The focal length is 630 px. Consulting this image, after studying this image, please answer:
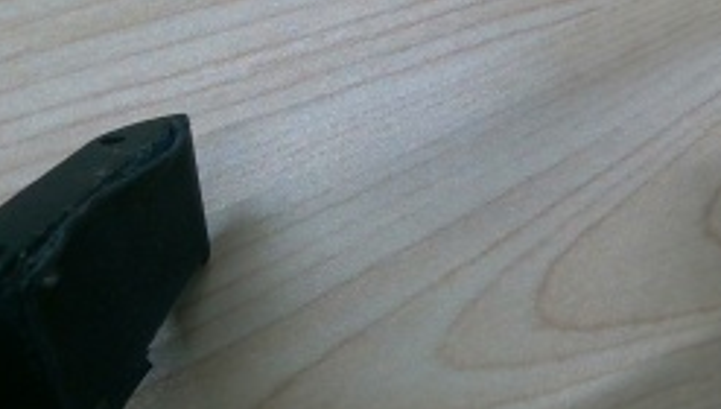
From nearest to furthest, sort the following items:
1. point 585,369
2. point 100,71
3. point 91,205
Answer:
point 91,205 → point 585,369 → point 100,71

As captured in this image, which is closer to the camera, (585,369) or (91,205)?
(91,205)

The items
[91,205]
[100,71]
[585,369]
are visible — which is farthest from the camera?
[100,71]

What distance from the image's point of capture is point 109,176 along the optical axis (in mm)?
72

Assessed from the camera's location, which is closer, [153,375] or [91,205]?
[91,205]

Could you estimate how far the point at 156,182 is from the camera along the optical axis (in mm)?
78

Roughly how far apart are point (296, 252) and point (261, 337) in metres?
0.013

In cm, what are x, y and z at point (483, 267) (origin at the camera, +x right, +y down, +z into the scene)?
(1.9, 0.9, 9.4)

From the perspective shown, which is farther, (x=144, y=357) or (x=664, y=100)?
(x=664, y=100)

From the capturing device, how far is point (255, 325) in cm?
9.5

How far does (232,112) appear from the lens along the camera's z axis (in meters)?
0.107

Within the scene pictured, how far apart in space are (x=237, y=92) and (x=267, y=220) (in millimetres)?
24

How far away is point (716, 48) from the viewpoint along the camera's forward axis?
10.2cm

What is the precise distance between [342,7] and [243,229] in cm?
4.3

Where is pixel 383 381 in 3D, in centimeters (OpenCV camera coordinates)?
(0.4, 2.5, 9.1)

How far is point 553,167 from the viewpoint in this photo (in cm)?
9.8

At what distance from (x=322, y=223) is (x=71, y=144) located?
4.4 centimetres

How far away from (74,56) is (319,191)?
0.050 metres

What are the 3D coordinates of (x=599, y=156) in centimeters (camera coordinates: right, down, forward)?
(3.9, -0.8, 9.8)

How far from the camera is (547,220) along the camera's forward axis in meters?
0.095

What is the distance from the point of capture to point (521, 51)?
106 millimetres

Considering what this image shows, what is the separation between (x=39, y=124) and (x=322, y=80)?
47 mm

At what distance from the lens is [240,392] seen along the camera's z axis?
0.303 ft
